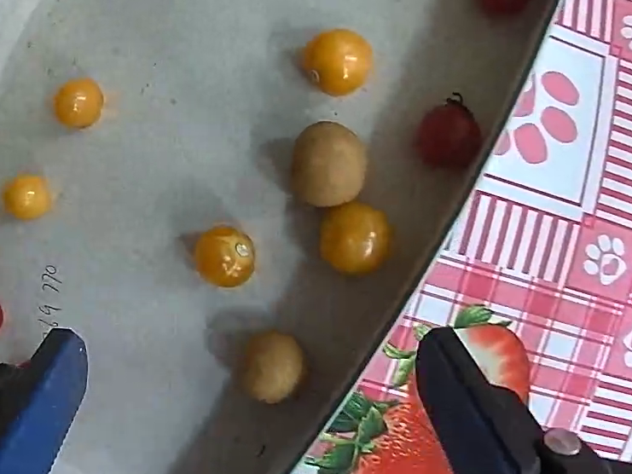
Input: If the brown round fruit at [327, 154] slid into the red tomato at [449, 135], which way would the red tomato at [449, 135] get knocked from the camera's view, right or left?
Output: Right
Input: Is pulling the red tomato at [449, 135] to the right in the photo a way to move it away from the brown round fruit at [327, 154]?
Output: Yes
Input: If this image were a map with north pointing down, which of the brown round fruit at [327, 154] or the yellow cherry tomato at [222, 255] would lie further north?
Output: The yellow cherry tomato
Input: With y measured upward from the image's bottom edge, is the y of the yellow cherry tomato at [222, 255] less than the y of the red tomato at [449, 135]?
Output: Yes
